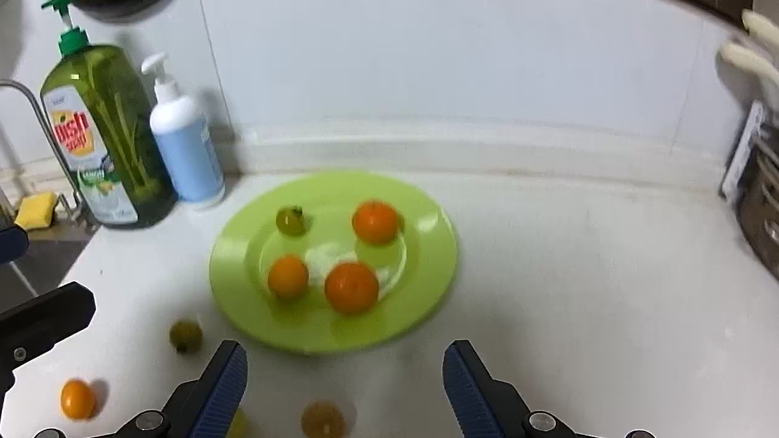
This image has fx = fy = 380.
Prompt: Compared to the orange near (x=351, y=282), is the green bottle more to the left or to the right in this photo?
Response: left

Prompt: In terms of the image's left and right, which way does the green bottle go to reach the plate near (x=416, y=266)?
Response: right

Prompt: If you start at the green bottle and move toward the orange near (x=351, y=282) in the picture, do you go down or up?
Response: down

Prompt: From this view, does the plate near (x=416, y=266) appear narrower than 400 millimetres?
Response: yes

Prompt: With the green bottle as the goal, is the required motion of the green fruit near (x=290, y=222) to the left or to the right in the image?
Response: left

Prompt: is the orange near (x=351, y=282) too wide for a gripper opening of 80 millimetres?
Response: no

